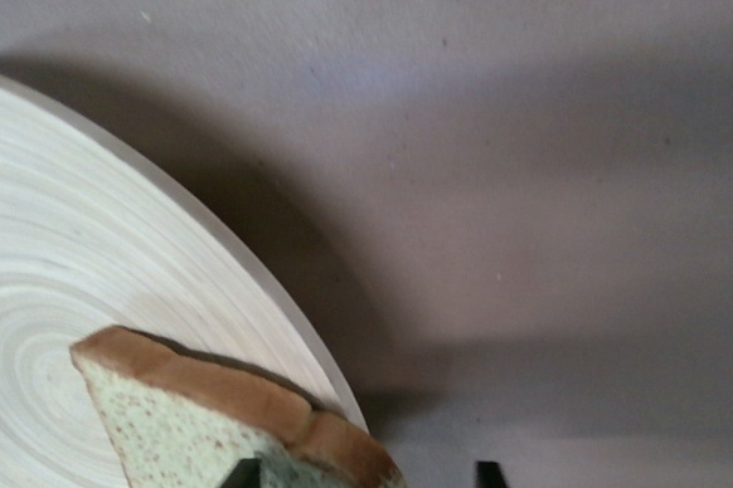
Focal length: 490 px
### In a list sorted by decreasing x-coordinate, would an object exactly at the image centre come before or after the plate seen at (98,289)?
Before

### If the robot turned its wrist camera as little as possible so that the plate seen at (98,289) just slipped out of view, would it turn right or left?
Right

